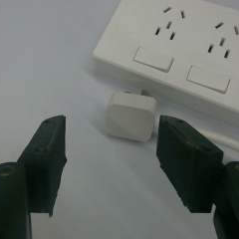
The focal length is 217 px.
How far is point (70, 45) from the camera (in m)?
0.22
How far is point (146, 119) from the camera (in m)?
0.15
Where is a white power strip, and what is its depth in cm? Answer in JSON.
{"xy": [221, 55], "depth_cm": 16.8}
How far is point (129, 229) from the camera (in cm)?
16.2
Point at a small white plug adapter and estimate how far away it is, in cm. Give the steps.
Pixel: (131, 117)
Edges: (126, 139), (135, 94)
Size in the image = √((135 − 126)² + (139 − 94)²) = 46 px
Physical size ≈ 3.6 cm
Depth = focal length × physical size / size in the image = 217 × 3.6 / 46 = 17.0 cm
